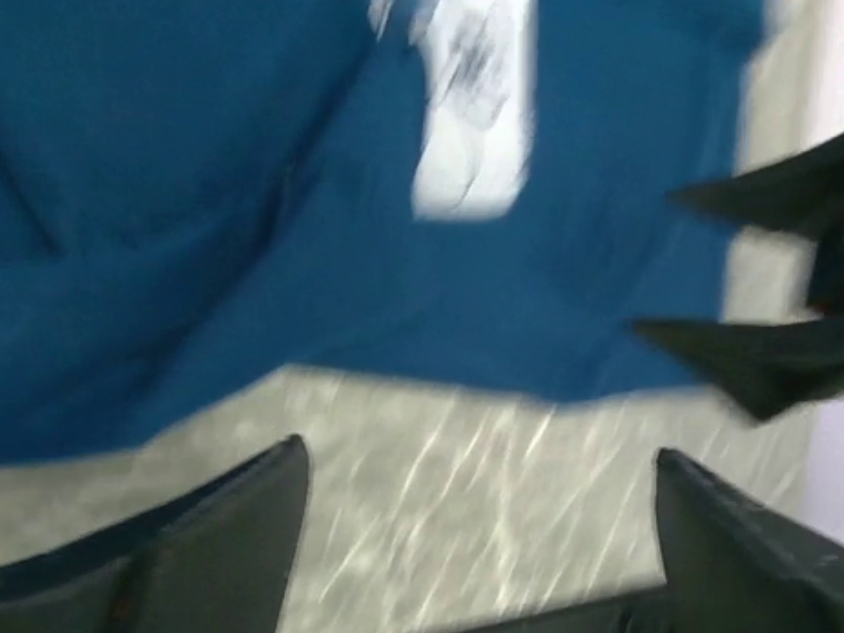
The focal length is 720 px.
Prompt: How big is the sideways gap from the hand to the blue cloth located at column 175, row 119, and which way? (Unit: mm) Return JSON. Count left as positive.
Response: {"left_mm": 117}

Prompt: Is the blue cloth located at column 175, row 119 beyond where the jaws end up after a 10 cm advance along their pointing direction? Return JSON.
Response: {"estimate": true}

